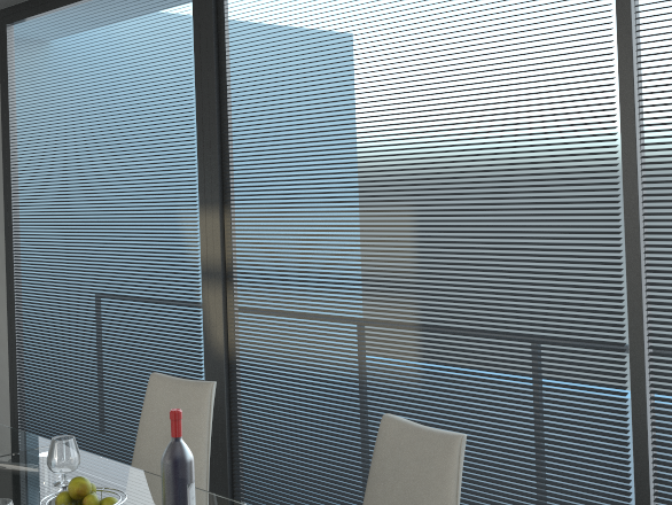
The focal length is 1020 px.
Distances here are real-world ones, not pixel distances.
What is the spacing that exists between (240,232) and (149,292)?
746 mm

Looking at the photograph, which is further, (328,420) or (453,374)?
(328,420)

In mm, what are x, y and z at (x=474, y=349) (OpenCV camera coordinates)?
(469, 328, 3552)

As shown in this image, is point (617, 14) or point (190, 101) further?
point (190, 101)

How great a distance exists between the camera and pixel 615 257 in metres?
3.12

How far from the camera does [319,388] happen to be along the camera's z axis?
4077mm

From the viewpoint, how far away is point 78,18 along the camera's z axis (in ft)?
17.1

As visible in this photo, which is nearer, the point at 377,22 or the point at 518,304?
the point at 518,304

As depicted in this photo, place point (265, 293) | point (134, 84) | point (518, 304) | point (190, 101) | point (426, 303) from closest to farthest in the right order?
point (518, 304)
point (426, 303)
point (265, 293)
point (190, 101)
point (134, 84)

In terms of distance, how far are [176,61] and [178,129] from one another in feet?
1.03

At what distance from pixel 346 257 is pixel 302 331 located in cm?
39

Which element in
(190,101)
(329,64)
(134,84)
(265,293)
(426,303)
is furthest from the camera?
(134,84)

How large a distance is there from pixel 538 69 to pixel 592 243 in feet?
1.89

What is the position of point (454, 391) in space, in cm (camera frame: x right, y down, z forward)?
(41, 48, 359)

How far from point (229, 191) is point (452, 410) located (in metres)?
1.41

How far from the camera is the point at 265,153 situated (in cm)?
425

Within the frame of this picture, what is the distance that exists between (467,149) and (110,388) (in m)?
2.54

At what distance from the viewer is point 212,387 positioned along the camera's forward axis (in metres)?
3.26

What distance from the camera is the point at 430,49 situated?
359 centimetres

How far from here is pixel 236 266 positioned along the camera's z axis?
14.5 ft

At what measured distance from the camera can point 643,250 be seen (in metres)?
3.06

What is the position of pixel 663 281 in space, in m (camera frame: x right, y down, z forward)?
(0.94, 0.08, 3.02)

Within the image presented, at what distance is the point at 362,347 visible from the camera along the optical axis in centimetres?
390
